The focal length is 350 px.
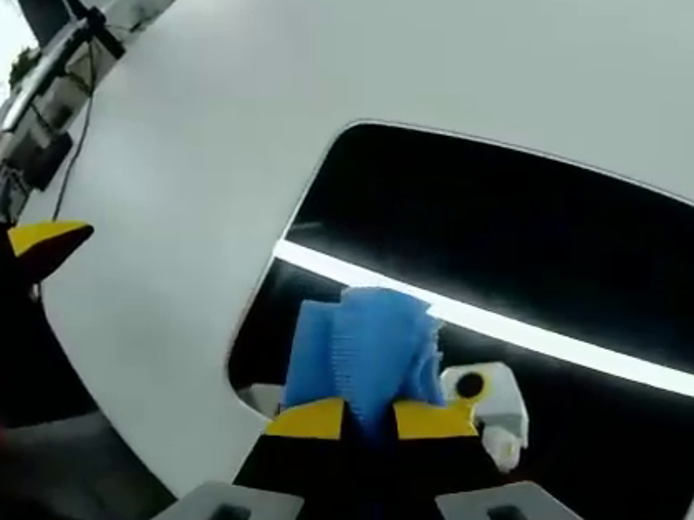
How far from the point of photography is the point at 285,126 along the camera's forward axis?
215mm

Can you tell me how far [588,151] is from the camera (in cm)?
14.2

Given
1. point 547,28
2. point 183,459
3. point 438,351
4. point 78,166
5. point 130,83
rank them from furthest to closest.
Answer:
1. point 130,83
2. point 78,166
3. point 547,28
4. point 183,459
5. point 438,351

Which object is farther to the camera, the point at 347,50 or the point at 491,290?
the point at 347,50

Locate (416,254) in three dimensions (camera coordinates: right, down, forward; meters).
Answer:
(0.030, -0.002, 0.150)

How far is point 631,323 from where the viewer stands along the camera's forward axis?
0.106m

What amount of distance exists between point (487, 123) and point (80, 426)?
1.053ft

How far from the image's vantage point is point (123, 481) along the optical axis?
0.150m

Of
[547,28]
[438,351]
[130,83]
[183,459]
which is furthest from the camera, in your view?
[130,83]

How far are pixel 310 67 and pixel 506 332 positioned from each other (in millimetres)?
224

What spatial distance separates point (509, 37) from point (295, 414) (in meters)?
0.251

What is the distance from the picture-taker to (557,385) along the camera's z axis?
0.111 metres

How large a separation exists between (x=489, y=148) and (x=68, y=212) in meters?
0.413

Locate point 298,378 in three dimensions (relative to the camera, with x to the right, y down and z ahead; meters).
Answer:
(-0.017, 0.043, 0.121)

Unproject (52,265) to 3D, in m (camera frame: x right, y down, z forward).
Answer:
(-0.157, 0.005, 0.137)

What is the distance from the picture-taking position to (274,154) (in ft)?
0.685

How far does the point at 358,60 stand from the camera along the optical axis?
0.219 meters

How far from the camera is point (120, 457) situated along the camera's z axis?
16.4cm

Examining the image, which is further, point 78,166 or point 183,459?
point 78,166

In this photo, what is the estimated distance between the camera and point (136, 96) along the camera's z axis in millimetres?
340

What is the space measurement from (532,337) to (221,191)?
0.194m

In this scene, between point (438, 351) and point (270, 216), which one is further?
point (270, 216)

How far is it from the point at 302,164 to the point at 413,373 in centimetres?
13.5
